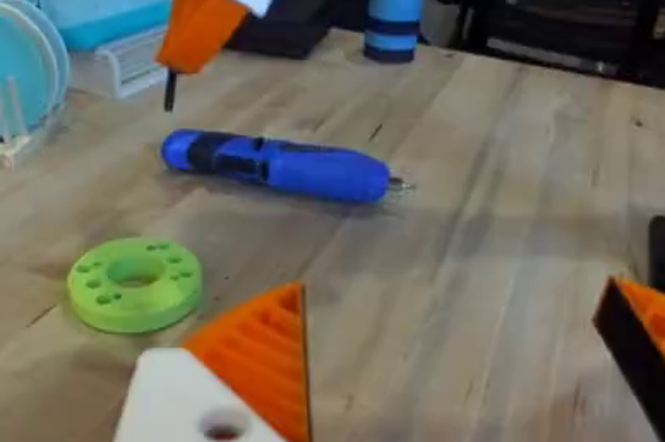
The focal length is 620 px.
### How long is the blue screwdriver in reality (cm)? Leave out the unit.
22.9

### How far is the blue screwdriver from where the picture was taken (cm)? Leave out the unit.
53.1

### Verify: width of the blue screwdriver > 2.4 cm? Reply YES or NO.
YES

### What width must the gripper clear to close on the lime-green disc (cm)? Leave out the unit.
8.7

